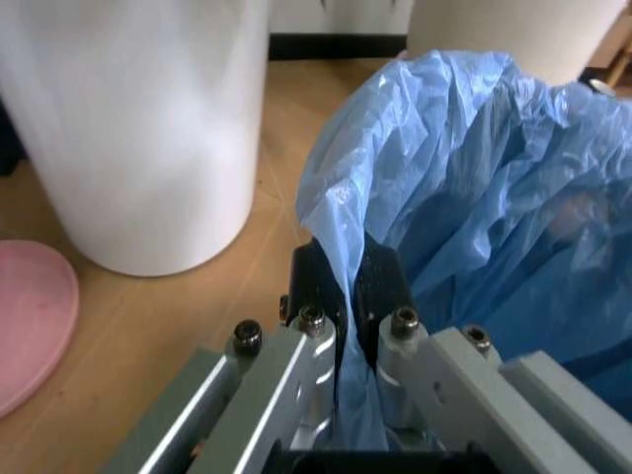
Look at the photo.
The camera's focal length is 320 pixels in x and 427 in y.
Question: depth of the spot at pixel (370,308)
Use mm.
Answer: Looks like 95 millimeters.

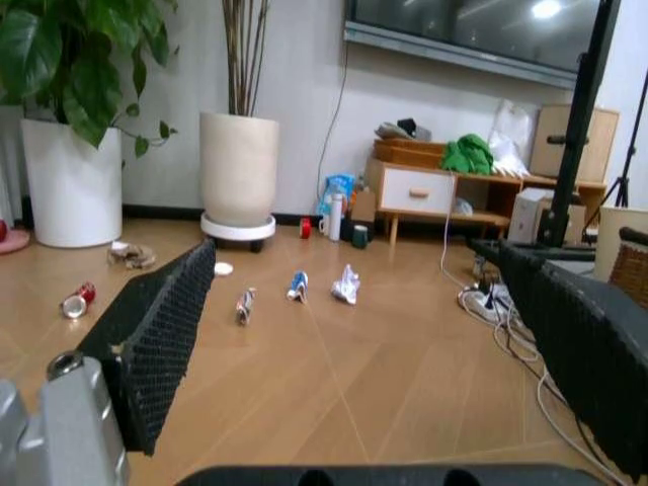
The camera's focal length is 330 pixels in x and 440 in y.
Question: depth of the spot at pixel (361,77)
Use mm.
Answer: Looks like 2166 millimeters.

